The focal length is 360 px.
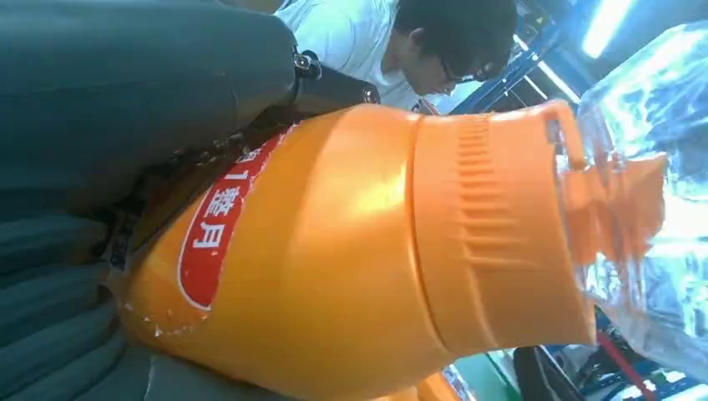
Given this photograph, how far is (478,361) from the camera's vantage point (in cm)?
68.3

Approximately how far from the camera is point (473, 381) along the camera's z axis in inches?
24.13

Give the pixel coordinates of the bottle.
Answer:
[351, 251]
